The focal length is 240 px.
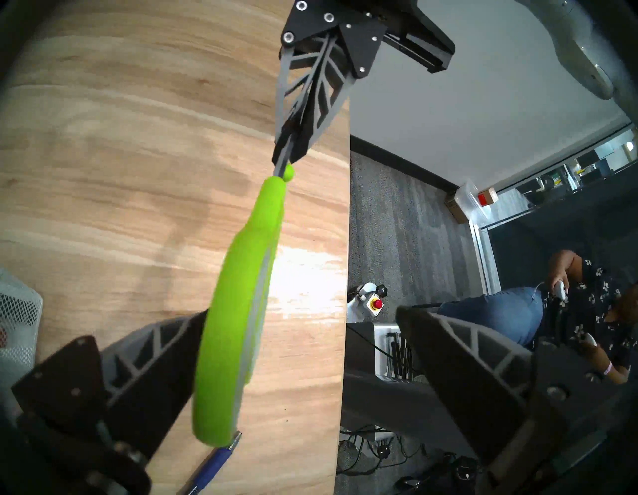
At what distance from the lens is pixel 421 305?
1.318 metres

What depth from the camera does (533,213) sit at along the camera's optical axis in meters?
1.754

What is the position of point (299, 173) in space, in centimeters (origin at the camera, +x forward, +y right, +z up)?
(28.4, -2.1, 8.5)

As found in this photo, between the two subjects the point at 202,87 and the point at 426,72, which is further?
the point at 426,72

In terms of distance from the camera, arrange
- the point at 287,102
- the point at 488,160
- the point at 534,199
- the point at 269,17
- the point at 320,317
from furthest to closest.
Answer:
the point at 534,199 → the point at 488,160 → the point at 269,17 → the point at 287,102 → the point at 320,317

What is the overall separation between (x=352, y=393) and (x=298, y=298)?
1.432 feet

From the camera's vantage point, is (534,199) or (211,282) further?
(534,199)

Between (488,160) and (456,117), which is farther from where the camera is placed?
(488,160)

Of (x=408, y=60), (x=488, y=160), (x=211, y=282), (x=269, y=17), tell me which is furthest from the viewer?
(x=488, y=160)

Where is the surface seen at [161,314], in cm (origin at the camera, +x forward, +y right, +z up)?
(17.6, -12.2, -5.4)

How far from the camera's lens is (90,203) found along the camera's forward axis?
169 mm

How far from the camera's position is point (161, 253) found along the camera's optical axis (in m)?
0.189

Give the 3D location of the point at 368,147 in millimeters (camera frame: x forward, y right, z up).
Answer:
(1487, 321, 617)

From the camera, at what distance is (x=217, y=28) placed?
29.4cm

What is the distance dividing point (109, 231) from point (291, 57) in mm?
186

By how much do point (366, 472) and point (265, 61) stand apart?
1.426 meters

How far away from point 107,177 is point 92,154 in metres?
0.030

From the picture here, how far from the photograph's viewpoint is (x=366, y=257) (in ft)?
4.274

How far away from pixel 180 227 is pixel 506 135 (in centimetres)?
182.5

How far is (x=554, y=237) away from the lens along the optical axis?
1.575 metres

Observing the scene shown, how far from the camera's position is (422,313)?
0.095 m

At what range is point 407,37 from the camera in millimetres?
128

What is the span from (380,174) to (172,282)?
5.180ft
